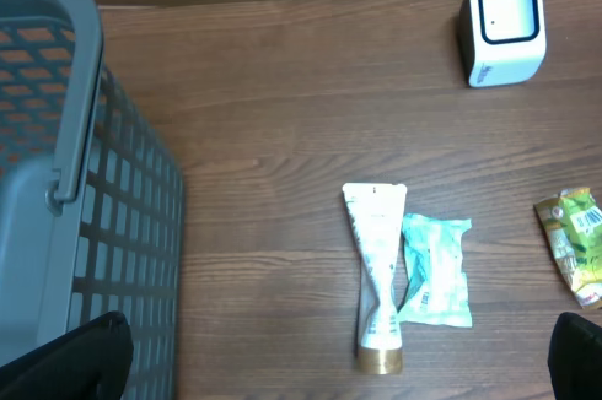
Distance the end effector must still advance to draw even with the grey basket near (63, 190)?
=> I'd say 134 mm.
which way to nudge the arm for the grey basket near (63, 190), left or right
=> For the grey basket near (63, 190), it's left.
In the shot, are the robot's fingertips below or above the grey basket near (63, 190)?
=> The robot's fingertips appear below the grey basket near (63, 190) in the shot.
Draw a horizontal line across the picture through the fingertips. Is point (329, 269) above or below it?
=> In the picture, point (329, 269) is above the fingertips.
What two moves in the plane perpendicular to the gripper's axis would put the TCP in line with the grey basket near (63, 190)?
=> Move the gripper 155 mm left and 26 mm down.
